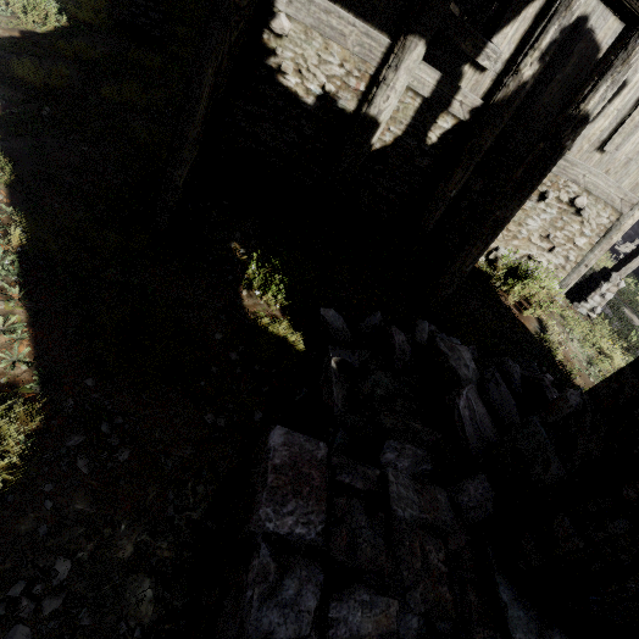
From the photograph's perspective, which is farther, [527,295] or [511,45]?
[527,295]

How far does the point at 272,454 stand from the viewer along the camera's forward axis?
122 inches

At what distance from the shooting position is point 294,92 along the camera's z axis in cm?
655

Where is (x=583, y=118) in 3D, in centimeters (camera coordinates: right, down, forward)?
(360, -273, 520)

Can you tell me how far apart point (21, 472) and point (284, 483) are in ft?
6.62

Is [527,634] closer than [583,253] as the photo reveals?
Yes

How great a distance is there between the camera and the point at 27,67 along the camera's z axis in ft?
22.2

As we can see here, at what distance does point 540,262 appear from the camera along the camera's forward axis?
32.1 ft

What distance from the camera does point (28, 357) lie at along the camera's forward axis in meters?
3.82

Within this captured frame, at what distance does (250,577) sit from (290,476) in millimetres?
723

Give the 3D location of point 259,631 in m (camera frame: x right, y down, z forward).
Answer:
(-0.34, 1.79, 2.28)

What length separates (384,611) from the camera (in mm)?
2744

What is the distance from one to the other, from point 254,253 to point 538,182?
434 cm

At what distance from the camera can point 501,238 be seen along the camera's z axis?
9148mm

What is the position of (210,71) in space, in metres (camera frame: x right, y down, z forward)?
(-1.21, -2.76, 4.31)

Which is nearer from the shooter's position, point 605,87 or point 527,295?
point 605,87

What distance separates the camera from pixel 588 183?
27.5 feet

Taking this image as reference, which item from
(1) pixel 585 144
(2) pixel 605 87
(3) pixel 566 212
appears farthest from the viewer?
(3) pixel 566 212

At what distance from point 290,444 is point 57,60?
9.29 m

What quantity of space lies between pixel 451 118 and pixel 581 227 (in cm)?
459

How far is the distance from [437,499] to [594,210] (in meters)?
8.56

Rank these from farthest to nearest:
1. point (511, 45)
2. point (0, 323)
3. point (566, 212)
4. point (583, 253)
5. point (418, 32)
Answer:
point (583, 253) > point (566, 212) > point (511, 45) > point (418, 32) > point (0, 323)

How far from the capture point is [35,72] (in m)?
6.91
